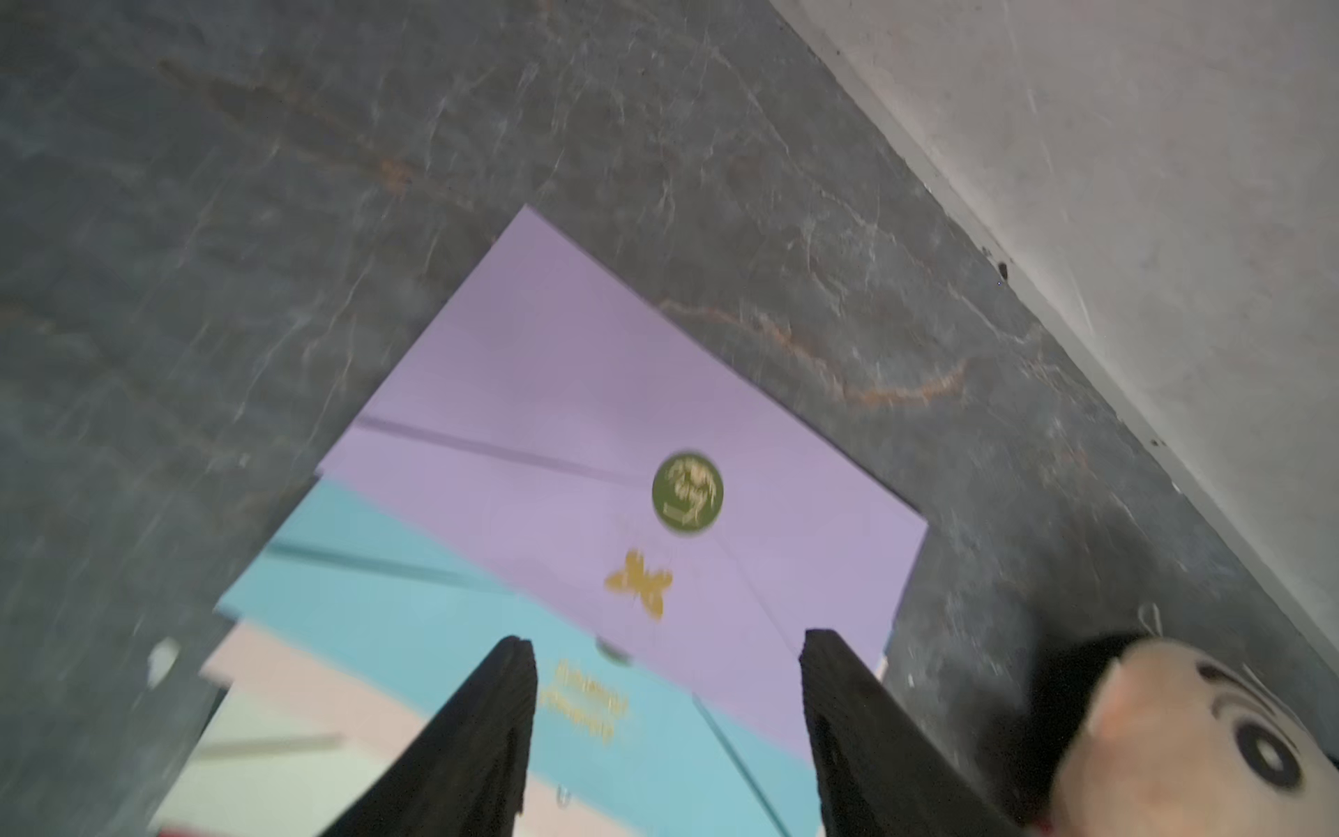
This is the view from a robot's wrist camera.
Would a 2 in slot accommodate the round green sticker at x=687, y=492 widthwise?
yes

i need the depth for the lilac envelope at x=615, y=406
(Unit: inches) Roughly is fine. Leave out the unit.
7

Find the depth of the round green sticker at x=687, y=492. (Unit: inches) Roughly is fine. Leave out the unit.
7

